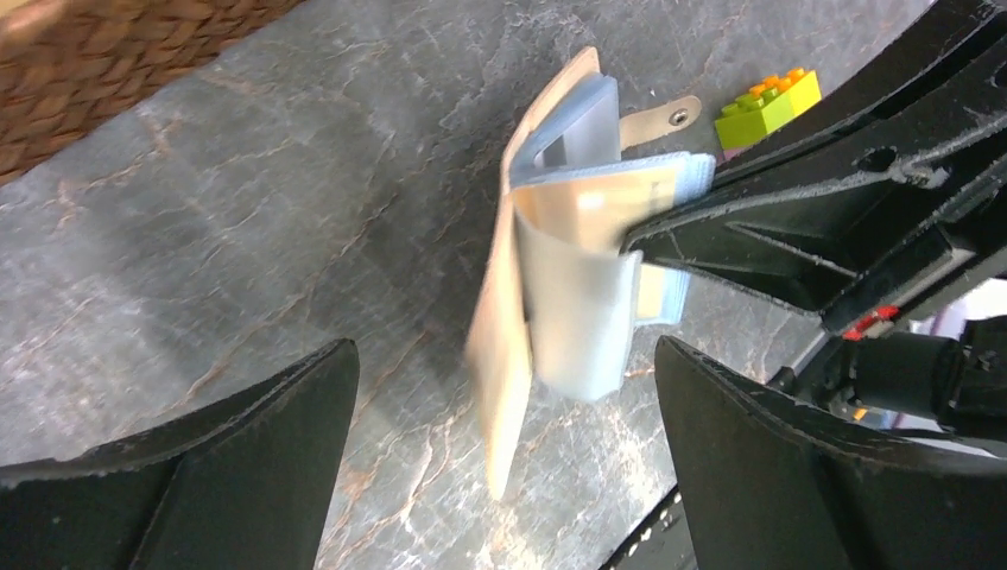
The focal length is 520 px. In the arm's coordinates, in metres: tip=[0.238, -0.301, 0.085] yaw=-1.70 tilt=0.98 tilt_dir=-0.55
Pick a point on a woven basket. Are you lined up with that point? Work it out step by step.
Woven basket: pixel (93, 52)
Where the gripper would land, going straight down: (411, 327)
Gap right in the picture ~ -0.095 m
Gap up in the picture ~ 0.071 m
Picture right, in the arm's axes = (cos(yaw), sin(yaw)) = (cos(-1.70), sin(-1.70)) = (-0.129, -0.992)
Picture up, in the arm's axes = (-sin(yaw), cos(yaw)) = (0.992, -0.129)
Move = gap right * picture right + gap up * picture up = -0.095 * (-0.129, -0.992) + 0.071 * (0.992, -0.129) = (0.083, 0.085) m
Target = tip + move = (0.238, -0.301) + (0.083, 0.085) = (0.321, -0.216) m
Length of the move = sqrt(0.083**2 + 0.085**2) = 0.119 m
Lined up (within 0.02 m)? 0.119 >= 0.02, so no
